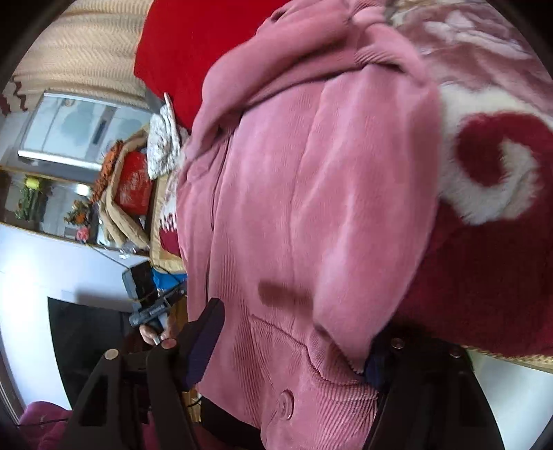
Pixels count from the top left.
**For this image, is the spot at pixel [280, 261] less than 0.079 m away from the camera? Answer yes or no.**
No.

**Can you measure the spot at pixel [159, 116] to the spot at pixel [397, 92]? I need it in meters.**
1.04 m.

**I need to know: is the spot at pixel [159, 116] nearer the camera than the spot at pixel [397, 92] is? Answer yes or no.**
No.

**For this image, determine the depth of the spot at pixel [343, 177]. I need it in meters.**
0.08 m.

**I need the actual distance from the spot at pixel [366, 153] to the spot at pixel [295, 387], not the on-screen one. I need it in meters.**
0.13 m.

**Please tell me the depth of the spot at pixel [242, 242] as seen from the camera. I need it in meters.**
0.15 m.

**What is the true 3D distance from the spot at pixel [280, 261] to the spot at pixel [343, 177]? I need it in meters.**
0.06 m.

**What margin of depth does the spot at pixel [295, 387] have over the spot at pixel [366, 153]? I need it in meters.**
0.03 m.

